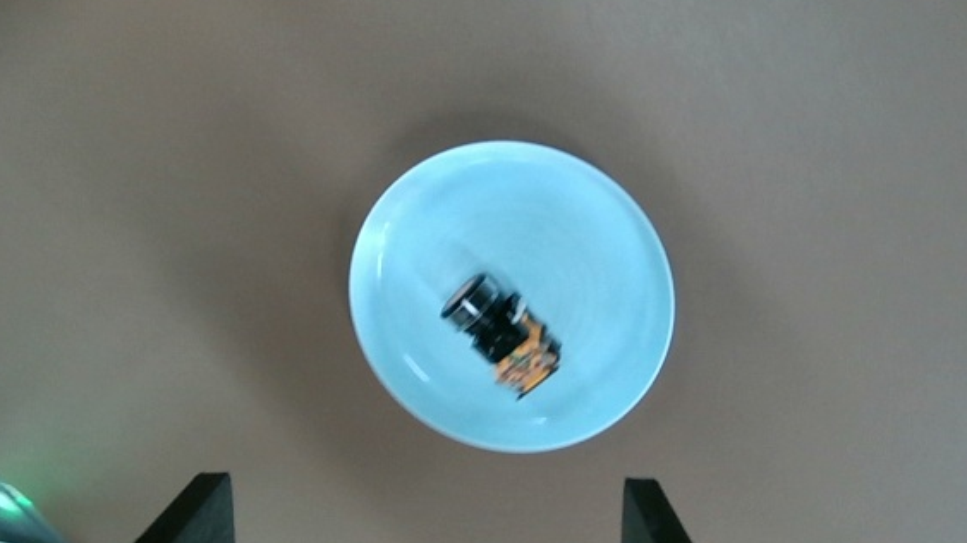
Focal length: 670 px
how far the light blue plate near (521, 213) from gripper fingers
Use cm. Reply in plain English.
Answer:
Looks like 22.9 cm.
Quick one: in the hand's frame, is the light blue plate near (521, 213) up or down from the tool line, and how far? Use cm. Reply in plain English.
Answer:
Move 5.6 cm up.
